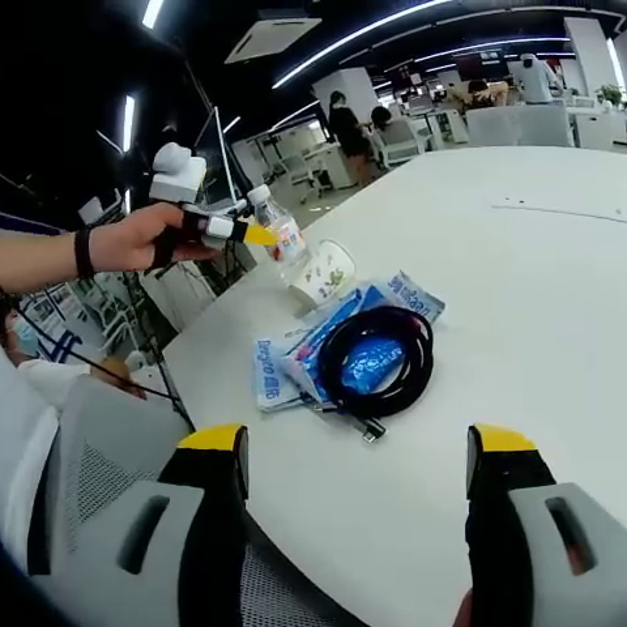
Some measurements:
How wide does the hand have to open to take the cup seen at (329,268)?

5 cm.

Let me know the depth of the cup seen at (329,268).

36 cm.

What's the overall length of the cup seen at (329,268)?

9 cm.

